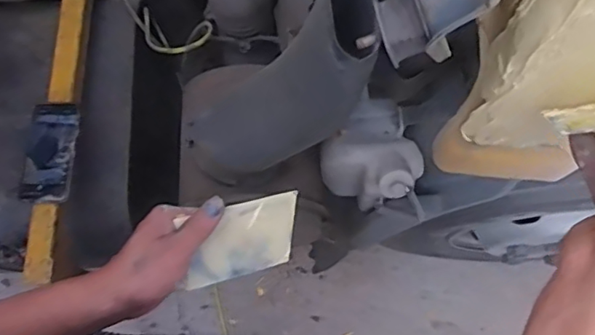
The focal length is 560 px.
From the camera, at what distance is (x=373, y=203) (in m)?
0.846

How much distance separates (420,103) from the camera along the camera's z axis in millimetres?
771

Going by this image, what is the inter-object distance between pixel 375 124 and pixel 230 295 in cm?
84.7

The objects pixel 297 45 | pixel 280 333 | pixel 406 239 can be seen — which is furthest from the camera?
pixel 280 333

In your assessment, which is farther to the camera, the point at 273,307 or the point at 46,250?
the point at 273,307

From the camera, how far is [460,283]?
4.841ft

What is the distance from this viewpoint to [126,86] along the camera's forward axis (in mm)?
992

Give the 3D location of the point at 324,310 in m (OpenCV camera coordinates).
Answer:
(0.072, 0.377, 1.487)

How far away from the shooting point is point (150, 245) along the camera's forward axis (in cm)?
50.8

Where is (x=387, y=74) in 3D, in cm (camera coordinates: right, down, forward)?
(10.6, -11.0, 66.7)

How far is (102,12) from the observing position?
3.439 ft

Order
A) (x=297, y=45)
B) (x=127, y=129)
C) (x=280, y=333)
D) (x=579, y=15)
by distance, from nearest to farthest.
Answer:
(x=579, y=15)
(x=297, y=45)
(x=127, y=129)
(x=280, y=333)

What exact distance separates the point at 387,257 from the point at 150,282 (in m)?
1.088

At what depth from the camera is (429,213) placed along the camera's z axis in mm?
826

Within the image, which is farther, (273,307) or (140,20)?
(273,307)

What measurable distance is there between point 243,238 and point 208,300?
3.257ft

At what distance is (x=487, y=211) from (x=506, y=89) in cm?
59.4

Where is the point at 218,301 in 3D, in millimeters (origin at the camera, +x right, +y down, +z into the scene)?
(-210, 356, 1500)

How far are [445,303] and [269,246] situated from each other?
3.360 feet

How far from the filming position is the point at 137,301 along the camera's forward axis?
0.505 m

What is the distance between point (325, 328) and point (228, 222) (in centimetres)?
98.9

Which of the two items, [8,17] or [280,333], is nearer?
[8,17]

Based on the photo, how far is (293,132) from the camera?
30.90 inches
